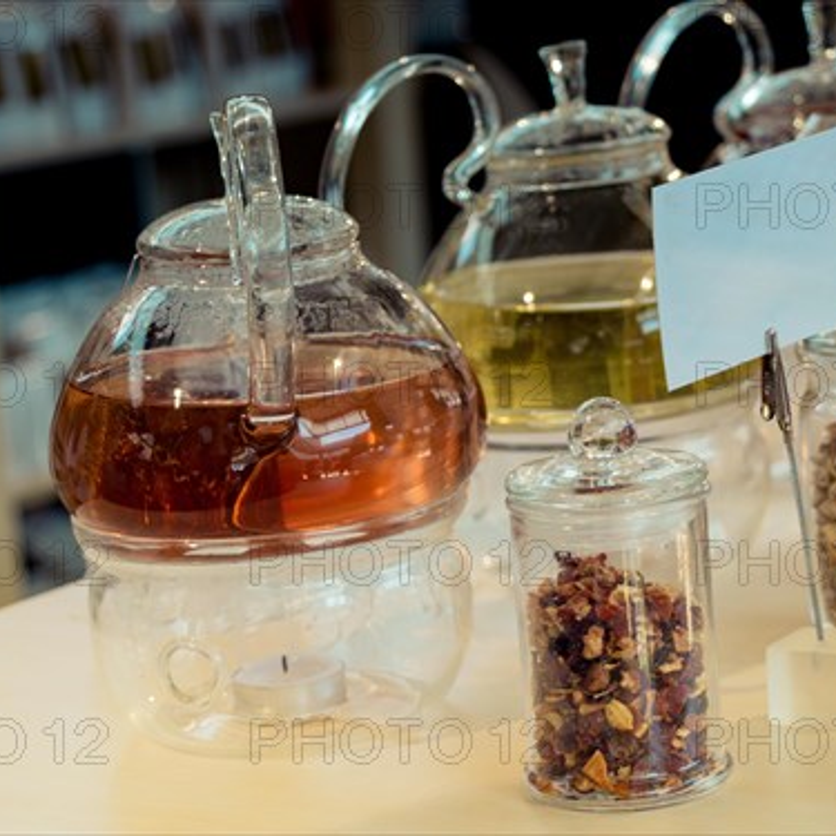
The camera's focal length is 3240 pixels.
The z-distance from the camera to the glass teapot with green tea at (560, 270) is 1244 mm.
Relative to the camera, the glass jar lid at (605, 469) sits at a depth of 1011 mm.
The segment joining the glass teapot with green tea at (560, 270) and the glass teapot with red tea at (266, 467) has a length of 236 mm.
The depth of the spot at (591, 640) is 1003 mm.
